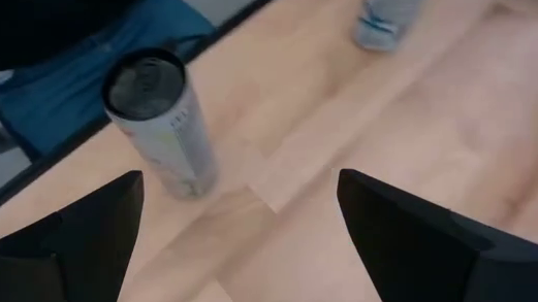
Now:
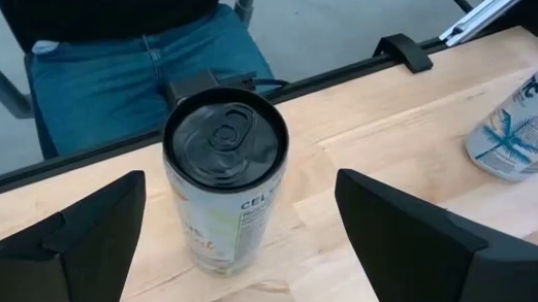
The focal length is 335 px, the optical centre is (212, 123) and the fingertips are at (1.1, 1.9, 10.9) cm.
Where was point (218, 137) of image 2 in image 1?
[140, 84]
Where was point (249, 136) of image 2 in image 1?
[161, 76]
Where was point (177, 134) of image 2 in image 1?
[113, 95]
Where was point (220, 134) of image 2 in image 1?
[141, 82]
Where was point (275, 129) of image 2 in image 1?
[174, 63]
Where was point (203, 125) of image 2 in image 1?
[129, 81]
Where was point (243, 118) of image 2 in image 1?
[152, 66]
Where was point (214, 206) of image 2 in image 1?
[153, 131]
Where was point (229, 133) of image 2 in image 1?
[146, 79]
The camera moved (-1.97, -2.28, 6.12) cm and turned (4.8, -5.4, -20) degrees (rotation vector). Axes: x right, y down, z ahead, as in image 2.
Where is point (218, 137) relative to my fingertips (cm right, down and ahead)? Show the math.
In image 1: (140, 84)
Lens distortion: small
With the camera's turn undone = (140, 84) rotated by (-4.8, 5.4, 20) degrees = (185, 96)
Disparity in y = 96 - 137 = -41 px
Pixels from centre = 96 - 123 = -27 px
Depth = (focal length * move down - pixels from centre * move ahead) / disparity = (335 * (-2.28) - (-27) * 6.12) / (-41) = (-763.8 - (-165.24)) / (-41) = -598.56 / (-41) = 14.6 cm
Right of the camera = (x - centre x) * depth / focal length = (218 - 212) * 14.6 / 335 = 0.3 cm
Down from the camera = (y - centre y) * depth / focal length = (137 - 123) * 14.6 / 335 = 0.6 cm
From the fingertips = (right, down, depth) - fingertips = (0.3, 0.6, 14.6) - (1.1, 1.9, 10.9) = (-0.8, -1.3, 3.7) cm
Between the fingers? no
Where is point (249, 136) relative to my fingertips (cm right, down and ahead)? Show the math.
In image 1: (161, 76)
Lens distortion: small
With the camera's turn undone = (161, 76) rotated by (-4.8, 5.4, 20) degrees = (207, 95)
Disparity in x = 207 - 249 = -42 px
Pixels from centre = 207 - 212 = -5 px
Depth = (focal length * move right - pixels from centre * move ahead) / disparity = (335 * (-1.97) - (-5) * 6.12) / (-42) = (-659.95 - (-30.6)) / (-42) = -629.35 / (-42) = 15.0 cm
Right of the camera = (x - centre x) * depth / focal length = (249 - 212) * 15.0 / 335 = 1.7 cm
Down from the camera = (y - centre y) * depth / focal length = (136 - 123) * 15.0 / 335 = 0.6 cm
From the fingertips = (right, down, depth) - fingertips = (1.7, 0.6, 15.0) - (1.1, 1.9, 10.9) = (0.6, -1.3, 4.1) cm
Between the fingers? no
